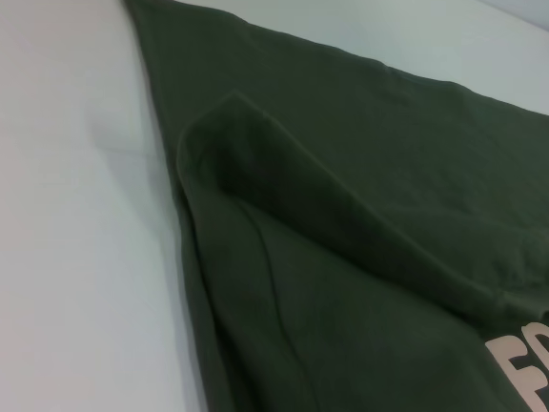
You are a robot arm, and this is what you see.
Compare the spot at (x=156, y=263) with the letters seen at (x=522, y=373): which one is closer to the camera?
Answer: the spot at (x=156, y=263)
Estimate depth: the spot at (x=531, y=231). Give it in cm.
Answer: approx. 43.9 cm
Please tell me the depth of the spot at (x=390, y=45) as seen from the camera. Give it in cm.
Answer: approx. 60.8 cm
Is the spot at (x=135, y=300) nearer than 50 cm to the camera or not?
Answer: yes
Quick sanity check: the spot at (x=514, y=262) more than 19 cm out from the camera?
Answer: yes
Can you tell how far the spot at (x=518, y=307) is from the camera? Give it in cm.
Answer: approx. 35.1 cm
